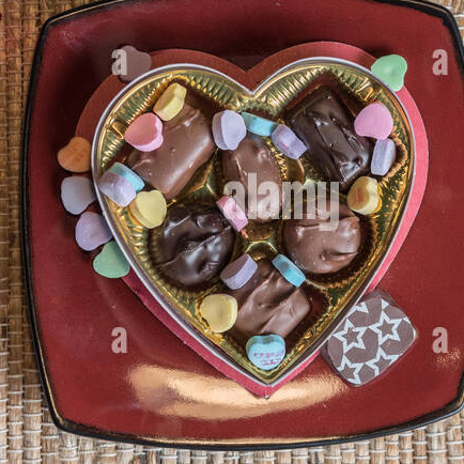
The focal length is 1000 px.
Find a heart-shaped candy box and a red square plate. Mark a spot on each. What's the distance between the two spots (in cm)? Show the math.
Heart-shaped candy box: pixel (299, 173), depth ≈ 38.5 cm
Red square plate: pixel (134, 345), depth ≈ 39.2 cm
Offset across the image ≈ 9.3 cm
Depth offset = 39.2 - 38.5 = 0.7 cm
Straight-line distance = √(offset across the image² + depth offset²) = √(9.3² + 0.7²) = 9.3 cm
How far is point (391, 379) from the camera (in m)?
0.393
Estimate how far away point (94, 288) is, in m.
0.390
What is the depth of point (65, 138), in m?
0.390
